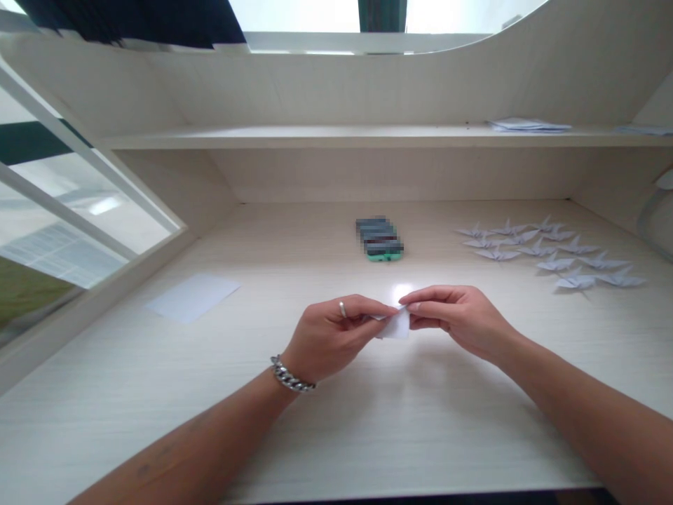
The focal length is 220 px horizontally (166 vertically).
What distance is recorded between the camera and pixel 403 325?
224mm

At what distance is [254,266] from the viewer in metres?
0.46

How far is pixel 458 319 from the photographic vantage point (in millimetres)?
188

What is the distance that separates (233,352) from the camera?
0.32m

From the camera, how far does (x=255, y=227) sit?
681 mm

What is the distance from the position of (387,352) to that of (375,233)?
27.0 centimetres

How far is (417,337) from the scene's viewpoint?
27.3cm

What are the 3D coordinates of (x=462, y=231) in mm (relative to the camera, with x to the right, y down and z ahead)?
(279, -62, 443)

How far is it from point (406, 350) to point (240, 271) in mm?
340

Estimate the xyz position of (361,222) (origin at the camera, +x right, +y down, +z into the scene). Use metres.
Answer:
(0.057, -0.085, 0.479)

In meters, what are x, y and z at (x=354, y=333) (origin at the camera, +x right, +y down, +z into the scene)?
(0.018, 0.099, 0.203)

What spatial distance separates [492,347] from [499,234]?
362 mm

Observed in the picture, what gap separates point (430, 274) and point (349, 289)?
0.14 meters

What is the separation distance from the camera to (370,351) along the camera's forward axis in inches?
10.65

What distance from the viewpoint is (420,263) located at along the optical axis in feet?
1.28

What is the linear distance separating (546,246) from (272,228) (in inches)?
25.96

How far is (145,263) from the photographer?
1.528 feet
